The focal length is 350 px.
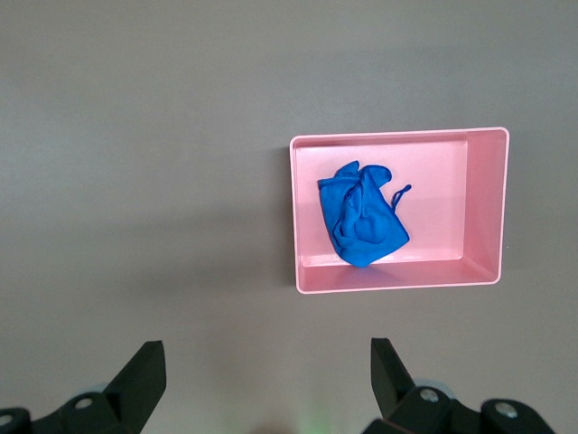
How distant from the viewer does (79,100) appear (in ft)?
1.911

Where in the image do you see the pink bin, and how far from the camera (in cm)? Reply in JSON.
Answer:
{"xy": [488, 208], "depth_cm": 55.1}

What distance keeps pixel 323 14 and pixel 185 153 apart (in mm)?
320

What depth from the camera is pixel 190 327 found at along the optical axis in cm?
65.8

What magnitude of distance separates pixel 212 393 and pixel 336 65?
2.130 feet

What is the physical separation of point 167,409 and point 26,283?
14.17 inches

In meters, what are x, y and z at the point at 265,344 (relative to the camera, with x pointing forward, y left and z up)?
(0.664, 0.050, -0.239)

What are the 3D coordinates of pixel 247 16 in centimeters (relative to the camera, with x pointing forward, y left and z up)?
(55.8, 7.0, 32.4)

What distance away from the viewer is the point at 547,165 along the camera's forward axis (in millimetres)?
602

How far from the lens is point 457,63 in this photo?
0.571 meters

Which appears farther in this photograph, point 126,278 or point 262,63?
point 126,278

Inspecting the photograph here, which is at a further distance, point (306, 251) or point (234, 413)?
point (234, 413)

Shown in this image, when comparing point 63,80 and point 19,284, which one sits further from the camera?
point 19,284

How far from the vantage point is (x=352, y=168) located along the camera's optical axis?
1.954ft

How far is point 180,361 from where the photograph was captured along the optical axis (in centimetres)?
67.1

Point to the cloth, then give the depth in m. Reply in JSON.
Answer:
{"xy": [361, 217], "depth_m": 0.589}

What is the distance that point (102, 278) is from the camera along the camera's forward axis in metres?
0.641

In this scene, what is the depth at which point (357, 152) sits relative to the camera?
600 millimetres

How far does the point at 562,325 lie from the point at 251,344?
0.593 meters
